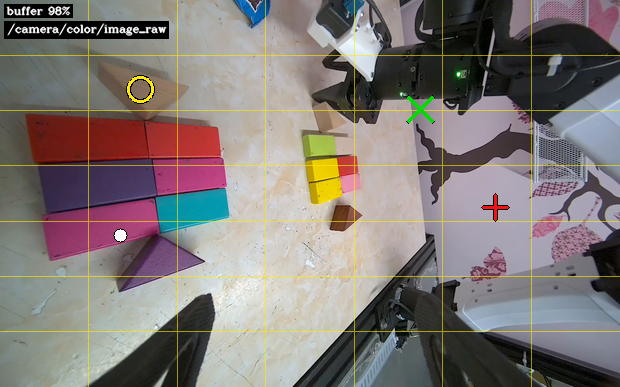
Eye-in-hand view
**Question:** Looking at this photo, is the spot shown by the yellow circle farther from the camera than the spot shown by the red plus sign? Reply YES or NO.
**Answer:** NO

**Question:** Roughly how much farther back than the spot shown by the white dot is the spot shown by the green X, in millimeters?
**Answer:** 552 mm

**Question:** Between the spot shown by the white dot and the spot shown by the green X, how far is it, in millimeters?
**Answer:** 792 mm

